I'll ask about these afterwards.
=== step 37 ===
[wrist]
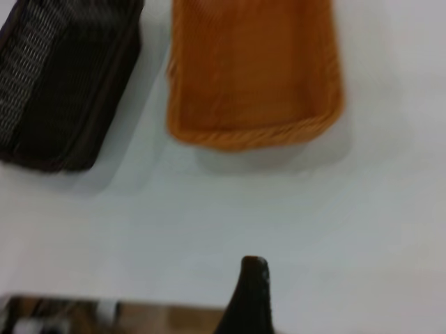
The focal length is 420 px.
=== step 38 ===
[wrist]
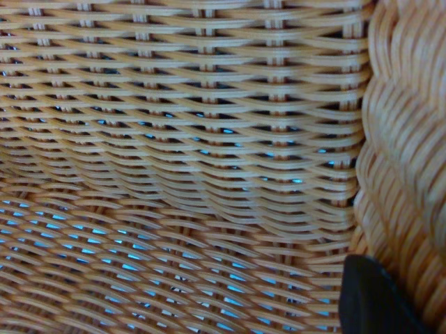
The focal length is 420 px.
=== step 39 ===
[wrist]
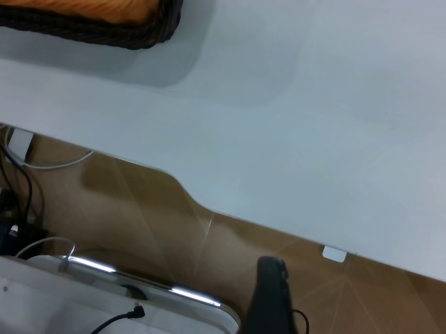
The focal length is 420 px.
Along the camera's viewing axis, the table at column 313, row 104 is 0.435 meters out.
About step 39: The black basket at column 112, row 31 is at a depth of 0.377 meters.
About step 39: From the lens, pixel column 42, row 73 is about 0.464 meters away.
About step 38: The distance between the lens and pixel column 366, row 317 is 0.091 meters.
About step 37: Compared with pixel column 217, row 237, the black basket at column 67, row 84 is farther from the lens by 0.147 meters.
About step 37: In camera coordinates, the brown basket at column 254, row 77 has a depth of 0.561 meters.
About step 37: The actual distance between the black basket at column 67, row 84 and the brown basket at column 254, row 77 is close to 0.290 meters.
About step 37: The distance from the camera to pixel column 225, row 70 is 0.578 meters.
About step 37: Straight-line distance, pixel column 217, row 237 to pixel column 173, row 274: 0.068 meters.
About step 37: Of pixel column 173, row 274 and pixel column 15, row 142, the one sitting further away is pixel column 15, row 142.
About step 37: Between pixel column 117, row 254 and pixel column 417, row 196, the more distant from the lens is pixel column 117, row 254.
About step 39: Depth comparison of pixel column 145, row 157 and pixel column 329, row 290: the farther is pixel column 329, row 290.
